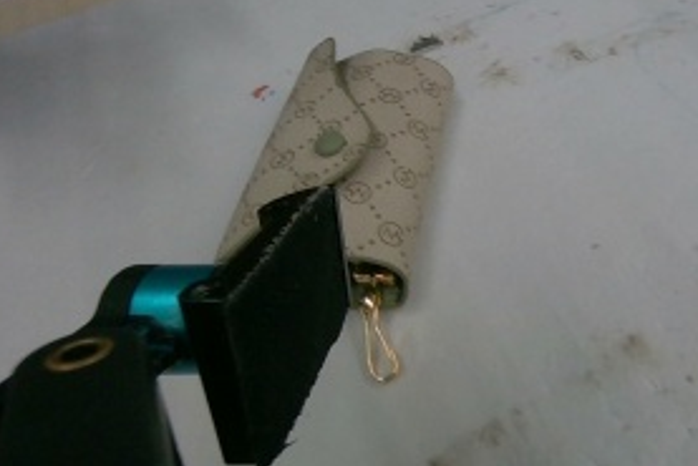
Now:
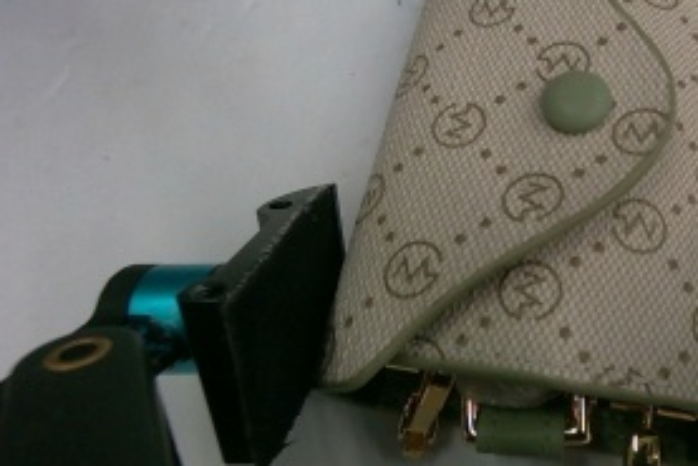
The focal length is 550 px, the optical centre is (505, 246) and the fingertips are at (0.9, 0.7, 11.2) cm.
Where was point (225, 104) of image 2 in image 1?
[182, 172]
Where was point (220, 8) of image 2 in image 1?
[181, 123]
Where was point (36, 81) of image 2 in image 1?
[76, 169]
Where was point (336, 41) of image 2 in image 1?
[245, 136]
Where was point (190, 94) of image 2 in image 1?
[163, 168]
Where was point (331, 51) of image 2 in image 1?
[241, 141]
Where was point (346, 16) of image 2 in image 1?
[251, 123]
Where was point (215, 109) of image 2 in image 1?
[176, 175]
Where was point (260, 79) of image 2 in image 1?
[202, 158]
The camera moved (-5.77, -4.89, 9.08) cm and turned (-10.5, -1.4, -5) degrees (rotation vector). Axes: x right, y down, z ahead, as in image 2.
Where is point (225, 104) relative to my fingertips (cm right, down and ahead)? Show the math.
Same point in image 1: (182, 172)
Lens distortion: small
Corrected for the turn = (182, 172) rotated by (10.5, 1.4, 5) degrees = (197, 39)
Disparity in y = 39 − 104 = -65 px
Pixels from centre = 39 − 246 = -207 px
Depth = (focal length × move down − pixels from centre × move ahead) ÷ disparity = (550 × (-4.89) − (-207) × 9.08) ÷ (-65) = (-2689.5 − (-1879.56)) ÷ (-65) = -809.94 ÷ (-65) = 12.5 cm
Right of the camera = (x − centre x) × depth ÷ focal length = (225 − 505) × 12.5 ÷ 550 = -6.4 cm
Down from the camera = (y − centre y) × depth ÷ focal length = (104 − 246) × 12.5 ÷ 550 = -3.2 cm
Offset = (right, down, depth) − fingertips = (-6.4, -3.2, 12.5) − (0.9, 0.7, 11.2) = (-7.3, -3.9, 1.3) cm
Would the fingertips close on that exact spot? no
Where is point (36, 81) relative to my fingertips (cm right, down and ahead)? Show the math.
Same point in image 1: (76, 169)
Lens distortion: small
Corrected for the turn = (76, 169) rotated by (10.5, 1.4, 5) degrees = (90, 26)
Disparity in y = 26 − 81 = -55 px
Pixels from centre = 26 − 246 = -220 px
Depth = (focal length × move down − pixels from centre × move ahead) ÷ disparity = (550 × (-4.89) − (-220) × 9.08) ÷ (-55) = (-2689.5 − (-1997.6)) ÷ (-55) = -691.9 ÷ (-55) = 12.6 cm
Right of the camera ≈ -10.9 cm
Down from the camera ≈ -3.8 cm
Offset = (right, down, depth) − fingertips = (-10.9, -3.8, 12.6) − (0.9, 0.7, 11.2) = (-11.8, -4.5, 1.4) cm
Would the fingertips close on that exact spot? no
